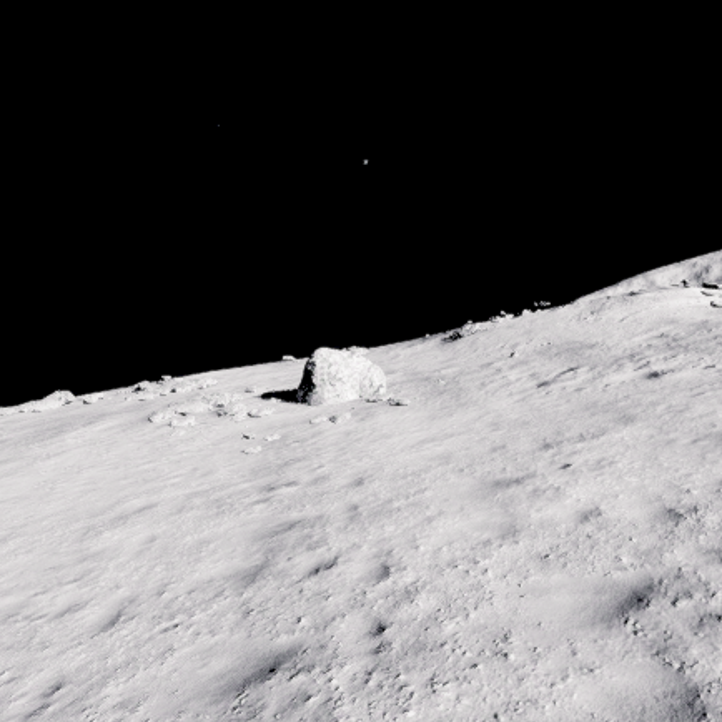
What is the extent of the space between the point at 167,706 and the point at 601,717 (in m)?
4.29

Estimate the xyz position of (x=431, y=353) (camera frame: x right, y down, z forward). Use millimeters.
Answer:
(3934, -219, 31435)

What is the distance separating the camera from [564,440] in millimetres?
12104

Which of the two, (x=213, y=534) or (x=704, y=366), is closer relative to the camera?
(x=213, y=534)

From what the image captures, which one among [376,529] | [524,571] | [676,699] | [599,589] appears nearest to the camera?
[676,699]

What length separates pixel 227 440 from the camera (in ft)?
55.8

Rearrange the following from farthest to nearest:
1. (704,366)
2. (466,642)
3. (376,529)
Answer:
(704,366), (376,529), (466,642)

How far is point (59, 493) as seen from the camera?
13.8 m

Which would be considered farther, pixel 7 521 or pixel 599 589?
pixel 7 521

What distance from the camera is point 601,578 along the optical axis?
21.2 ft

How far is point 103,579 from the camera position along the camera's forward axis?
8.71 metres

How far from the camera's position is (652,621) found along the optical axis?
17.9 ft

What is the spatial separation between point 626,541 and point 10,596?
10.0 meters

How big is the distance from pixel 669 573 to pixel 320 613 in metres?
4.19

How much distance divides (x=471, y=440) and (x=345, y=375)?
8.03 metres

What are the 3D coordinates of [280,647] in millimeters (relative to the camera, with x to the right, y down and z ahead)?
(-983, 3504, 6070)

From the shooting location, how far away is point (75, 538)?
422 inches

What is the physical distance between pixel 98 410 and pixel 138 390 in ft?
15.5

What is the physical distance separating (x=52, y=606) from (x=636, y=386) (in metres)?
15.3

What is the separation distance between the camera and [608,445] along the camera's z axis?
11.2m

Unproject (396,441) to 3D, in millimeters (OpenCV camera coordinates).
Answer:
(921, 2270, 14443)

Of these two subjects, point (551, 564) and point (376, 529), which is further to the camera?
point (376, 529)

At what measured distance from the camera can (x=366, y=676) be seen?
17.5 feet
